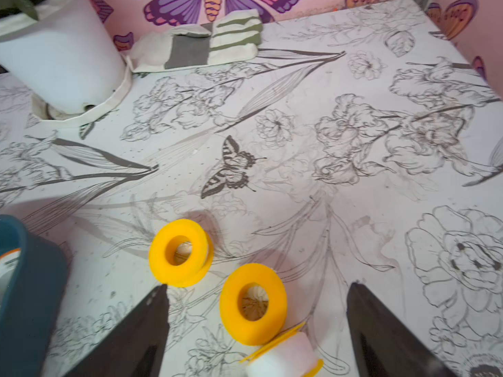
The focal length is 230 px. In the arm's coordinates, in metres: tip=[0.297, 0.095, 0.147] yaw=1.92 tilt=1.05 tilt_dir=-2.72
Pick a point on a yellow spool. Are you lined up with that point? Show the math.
Yellow spool: at (252, 304)
Where the gripper would land if lowered straight down: (275, 315)
Offset right in the image ~ -0.023 m
Offset up in the image ~ 0.009 m
Image right, in the arm's axes = (cos(yaw), sin(yaw)) = (cos(1.92), sin(1.92)) = (-0.342, 0.940)
Image up, in the arm's axes = (-sin(yaw), cos(yaw)) = (-0.940, -0.342)
Move = offset right * image right + offset up * image up = -0.023 * (-0.342, 0.940) + 0.009 * (-0.940, -0.342) = (-0.001, -0.025) m
Goal = tip + move = (0.297, 0.095) + (-0.001, -0.025) = (0.296, 0.070) m
Distance to move = sqrt((-0.001)**2 + (-0.025)**2) = 0.025 m
Lined up (within 0.02 m)? 0.025 >= 0.02, so no
